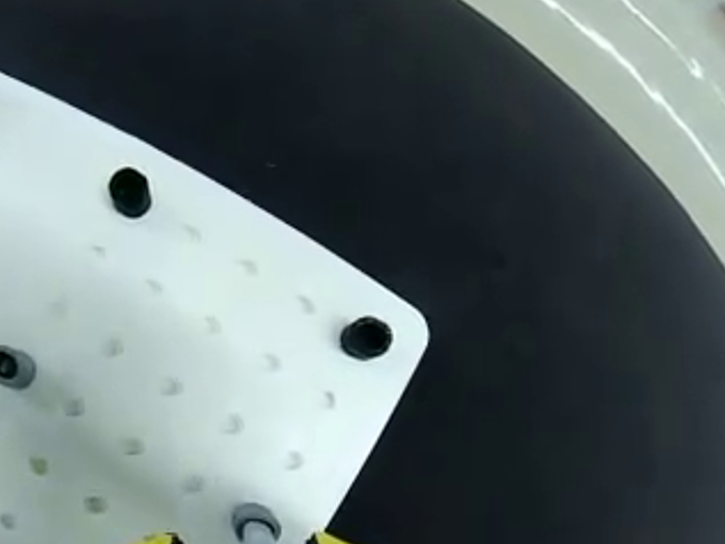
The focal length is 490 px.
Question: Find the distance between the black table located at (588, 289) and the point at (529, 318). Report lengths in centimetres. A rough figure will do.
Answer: around 4cm

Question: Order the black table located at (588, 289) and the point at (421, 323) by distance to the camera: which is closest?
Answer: the point at (421, 323)

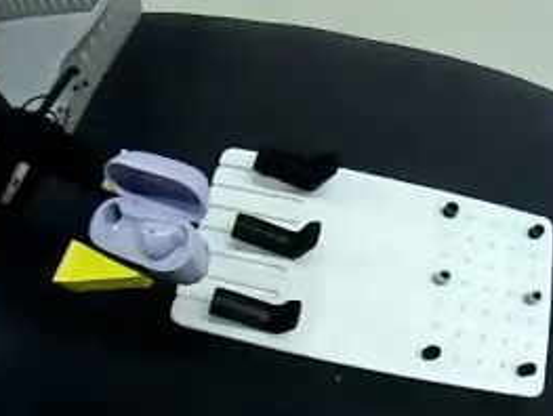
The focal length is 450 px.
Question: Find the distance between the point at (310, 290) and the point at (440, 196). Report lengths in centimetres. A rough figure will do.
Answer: around 14cm

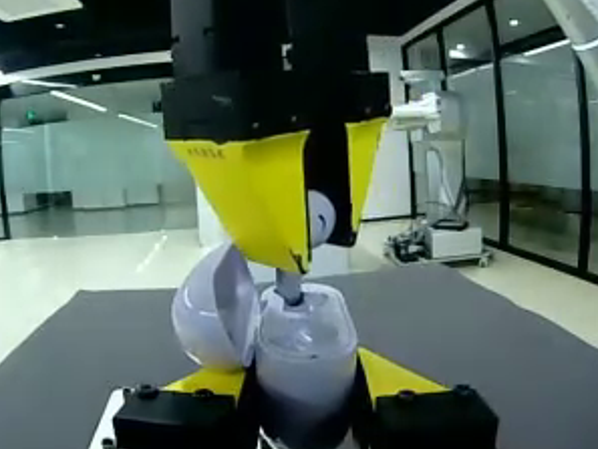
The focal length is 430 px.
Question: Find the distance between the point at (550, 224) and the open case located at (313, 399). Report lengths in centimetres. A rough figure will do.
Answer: around 323cm

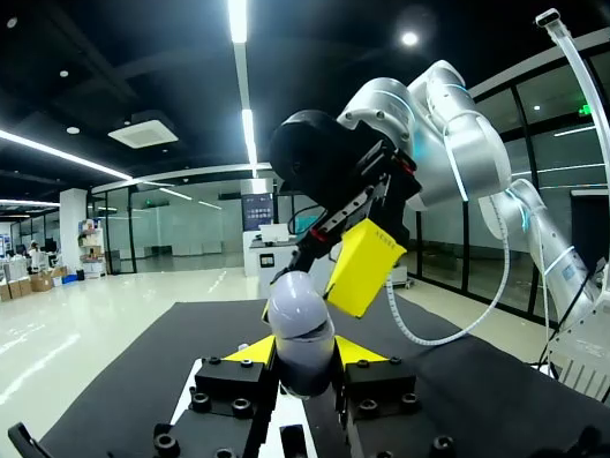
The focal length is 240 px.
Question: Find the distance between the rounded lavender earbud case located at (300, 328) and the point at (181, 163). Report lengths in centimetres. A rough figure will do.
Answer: around 537cm

